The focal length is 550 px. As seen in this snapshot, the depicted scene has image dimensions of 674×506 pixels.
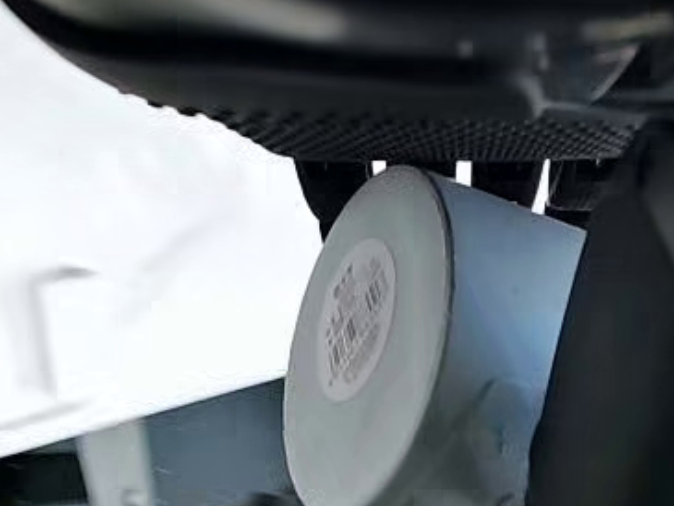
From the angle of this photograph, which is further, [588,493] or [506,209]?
[506,209]

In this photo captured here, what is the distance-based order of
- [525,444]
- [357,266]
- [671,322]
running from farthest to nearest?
[357,266] > [525,444] > [671,322]

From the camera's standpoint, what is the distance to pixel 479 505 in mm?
86

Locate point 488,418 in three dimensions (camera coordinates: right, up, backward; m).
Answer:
(0.024, -0.026, -0.082)

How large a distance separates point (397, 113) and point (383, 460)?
0.180 ft

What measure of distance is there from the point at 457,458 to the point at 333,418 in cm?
3.1

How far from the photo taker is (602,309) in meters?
0.057

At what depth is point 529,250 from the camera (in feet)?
0.305

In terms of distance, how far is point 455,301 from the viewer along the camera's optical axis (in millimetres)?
83

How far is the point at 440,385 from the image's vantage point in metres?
0.081

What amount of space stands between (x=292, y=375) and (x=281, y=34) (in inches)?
3.50

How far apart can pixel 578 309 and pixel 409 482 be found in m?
0.042

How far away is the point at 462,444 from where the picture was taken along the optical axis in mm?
82

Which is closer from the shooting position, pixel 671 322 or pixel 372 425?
pixel 671 322

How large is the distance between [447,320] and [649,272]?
36 mm

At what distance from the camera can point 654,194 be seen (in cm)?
5.1

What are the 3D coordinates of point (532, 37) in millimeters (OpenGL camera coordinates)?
(18, 20, -51)

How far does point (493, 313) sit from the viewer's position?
0.276ft

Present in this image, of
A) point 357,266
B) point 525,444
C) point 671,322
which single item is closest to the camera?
point 671,322

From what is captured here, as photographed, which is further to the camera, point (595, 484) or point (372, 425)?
point (372, 425)

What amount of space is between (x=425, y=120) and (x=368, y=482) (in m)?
0.059

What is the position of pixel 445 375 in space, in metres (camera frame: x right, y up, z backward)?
(0.016, -0.019, -0.081)

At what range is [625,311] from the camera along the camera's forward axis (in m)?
0.054
